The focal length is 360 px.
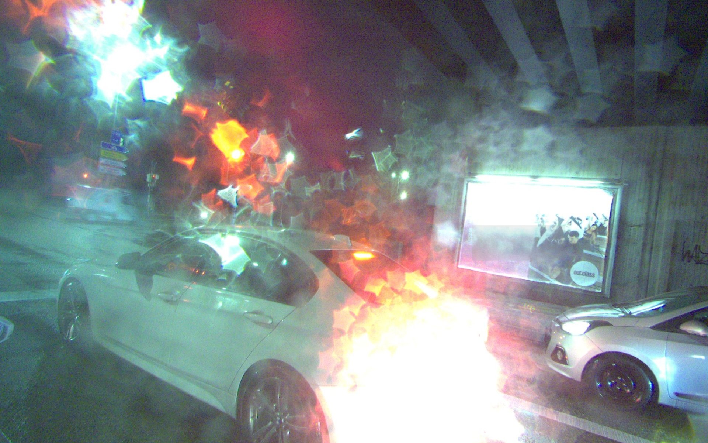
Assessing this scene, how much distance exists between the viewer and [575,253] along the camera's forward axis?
9408 millimetres

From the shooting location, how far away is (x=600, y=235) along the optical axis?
916cm

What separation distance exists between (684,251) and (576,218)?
2.26 metres

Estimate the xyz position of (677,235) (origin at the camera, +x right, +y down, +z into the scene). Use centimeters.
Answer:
(751, 9, 849)

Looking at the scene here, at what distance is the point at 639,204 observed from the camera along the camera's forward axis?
8896mm

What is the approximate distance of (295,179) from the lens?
7569 cm

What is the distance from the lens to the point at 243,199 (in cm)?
1253

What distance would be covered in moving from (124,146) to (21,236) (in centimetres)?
1626

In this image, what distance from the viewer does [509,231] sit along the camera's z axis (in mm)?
10161

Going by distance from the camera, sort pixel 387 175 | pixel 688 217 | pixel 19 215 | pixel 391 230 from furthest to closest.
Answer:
pixel 387 175 → pixel 19 215 → pixel 391 230 → pixel 688 217

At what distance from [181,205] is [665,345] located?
5246cm

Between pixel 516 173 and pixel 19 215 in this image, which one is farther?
pixel 19 215

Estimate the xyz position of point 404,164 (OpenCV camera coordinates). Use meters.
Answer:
(4.81, -6.32, 35.88)

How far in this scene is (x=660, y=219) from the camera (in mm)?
8710

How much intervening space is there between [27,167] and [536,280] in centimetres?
6432

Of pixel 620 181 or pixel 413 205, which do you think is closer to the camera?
pixel 620 181

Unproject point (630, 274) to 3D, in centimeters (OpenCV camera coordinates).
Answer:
(674, 101, 892)

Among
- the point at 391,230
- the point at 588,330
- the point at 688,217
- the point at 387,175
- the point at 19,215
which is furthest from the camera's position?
the point at 387,175

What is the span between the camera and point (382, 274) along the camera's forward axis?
3.16 meters

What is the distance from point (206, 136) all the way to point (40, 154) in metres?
25.4

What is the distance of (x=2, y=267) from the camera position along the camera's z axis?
6674 millimetres

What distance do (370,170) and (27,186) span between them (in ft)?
136
